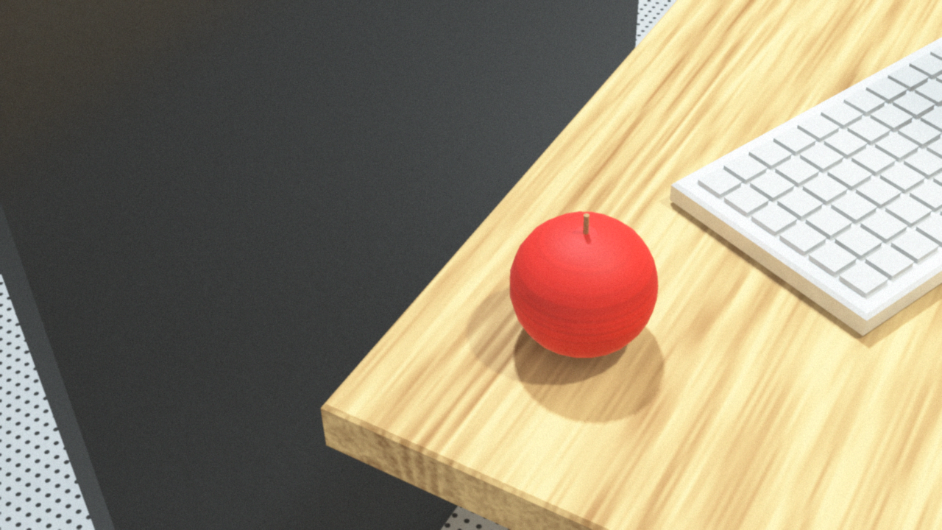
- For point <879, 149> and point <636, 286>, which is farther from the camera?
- Point <879, 149>
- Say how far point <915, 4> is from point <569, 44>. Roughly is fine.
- 38 cm
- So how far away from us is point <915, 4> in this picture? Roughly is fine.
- 83 cm
